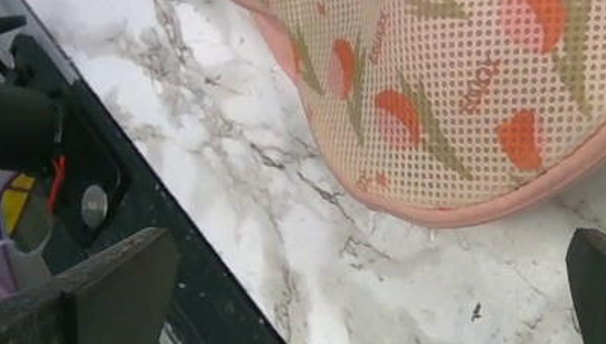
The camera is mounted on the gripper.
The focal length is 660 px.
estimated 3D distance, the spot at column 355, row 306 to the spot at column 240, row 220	9.4 centimeters
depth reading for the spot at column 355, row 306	33.0 centimeters
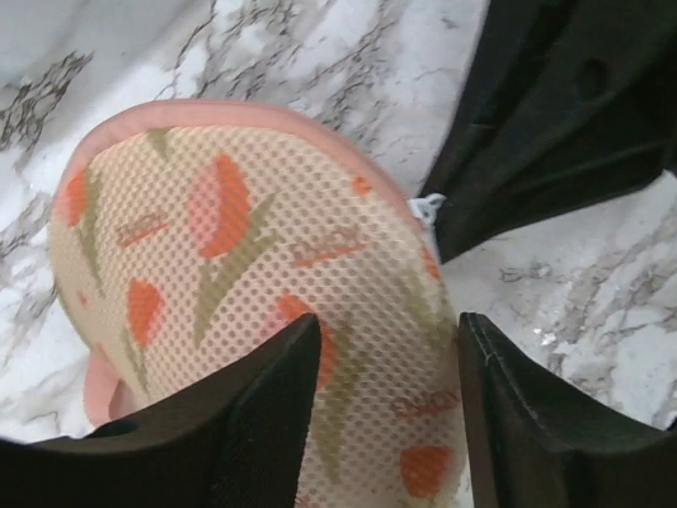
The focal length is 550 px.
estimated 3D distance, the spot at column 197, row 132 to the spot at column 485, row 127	8.2 centimeters
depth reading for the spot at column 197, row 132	16.4 centimeters
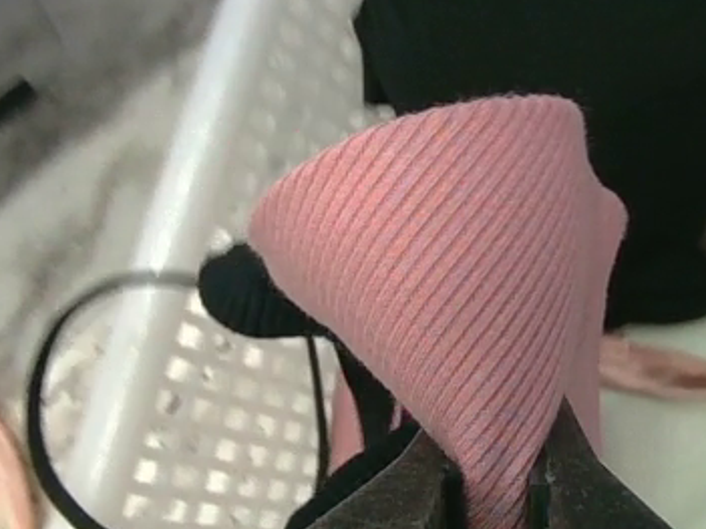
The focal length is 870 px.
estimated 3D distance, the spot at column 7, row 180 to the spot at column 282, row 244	35.6 centimeters
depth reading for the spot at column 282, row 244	13.0 centimeters
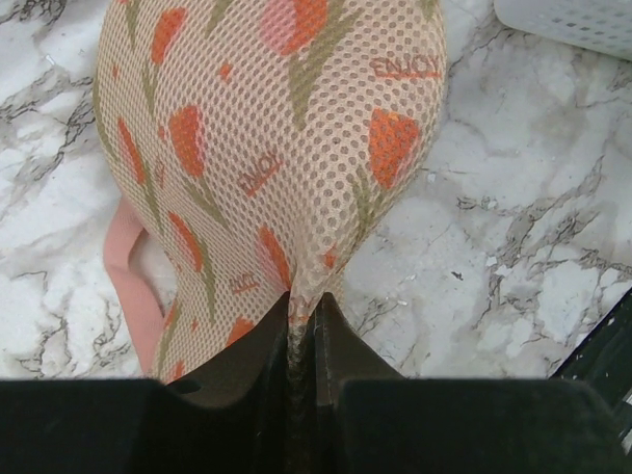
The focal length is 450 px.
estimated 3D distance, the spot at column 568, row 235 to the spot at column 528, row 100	9.7 centimeters
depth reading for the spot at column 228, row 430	4.6 centimeters
